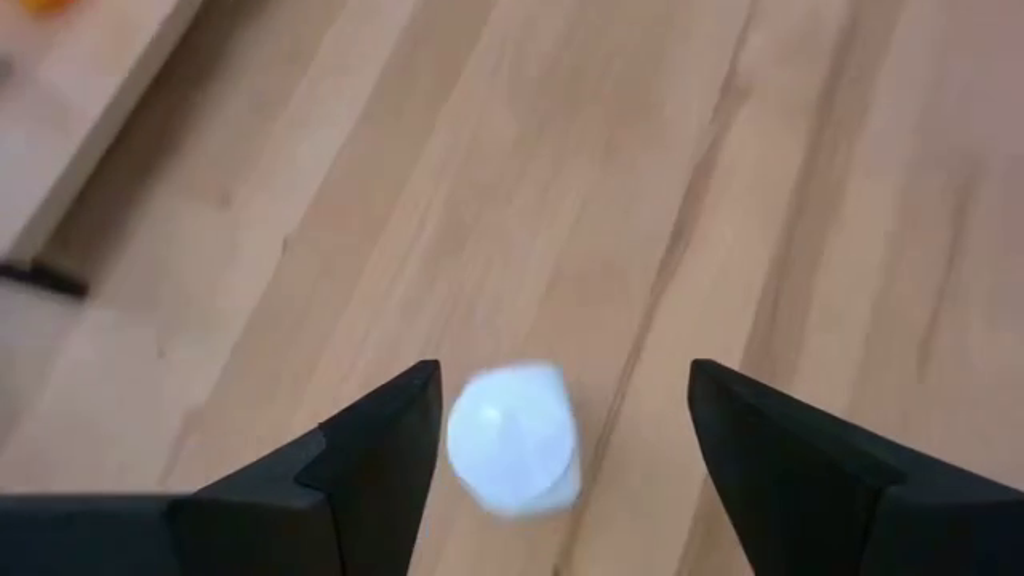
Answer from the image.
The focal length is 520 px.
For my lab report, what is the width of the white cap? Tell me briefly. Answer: A gripper closing on the white cap needs an opening of about 38 mm.
